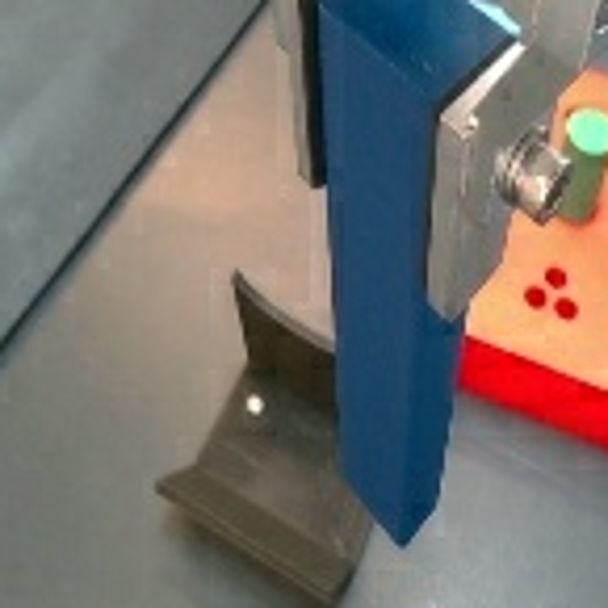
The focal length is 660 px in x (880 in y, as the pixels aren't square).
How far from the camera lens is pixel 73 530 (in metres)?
0.430

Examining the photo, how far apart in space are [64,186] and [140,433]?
0.178 m

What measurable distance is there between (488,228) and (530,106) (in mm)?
22

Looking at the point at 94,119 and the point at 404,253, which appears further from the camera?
the point at 94,119

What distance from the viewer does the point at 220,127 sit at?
0.597m

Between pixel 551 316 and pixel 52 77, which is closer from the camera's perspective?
pixel 551 316

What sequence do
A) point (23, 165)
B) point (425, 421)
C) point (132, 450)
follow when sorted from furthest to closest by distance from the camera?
point (23, 165)
point (132, 450)
point (425, 421)

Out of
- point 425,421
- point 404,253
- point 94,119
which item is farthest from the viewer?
point 94,119

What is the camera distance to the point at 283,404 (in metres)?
0.449

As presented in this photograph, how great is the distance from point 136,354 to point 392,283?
1.215ft

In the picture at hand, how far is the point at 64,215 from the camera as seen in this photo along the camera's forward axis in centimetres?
53.7

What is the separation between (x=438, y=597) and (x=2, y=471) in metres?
0.295

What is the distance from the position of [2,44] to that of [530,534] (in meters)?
0.475

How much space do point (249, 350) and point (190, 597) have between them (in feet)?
0.418

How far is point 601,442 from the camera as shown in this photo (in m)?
0.415

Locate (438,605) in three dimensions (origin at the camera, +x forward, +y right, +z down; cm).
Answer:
(38.3, 8.1, 13.6)

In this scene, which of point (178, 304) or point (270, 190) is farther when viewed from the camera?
point (270, 190)

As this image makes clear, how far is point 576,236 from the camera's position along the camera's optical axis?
441mm

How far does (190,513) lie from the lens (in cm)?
38.9

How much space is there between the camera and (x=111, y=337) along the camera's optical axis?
0.499 m

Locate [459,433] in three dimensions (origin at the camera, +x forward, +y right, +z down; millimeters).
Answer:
(434, 105, 66)

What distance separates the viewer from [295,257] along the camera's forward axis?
51.9 centimetres

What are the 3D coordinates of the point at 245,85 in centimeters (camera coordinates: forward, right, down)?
(62.2, -5.3, -15.2)
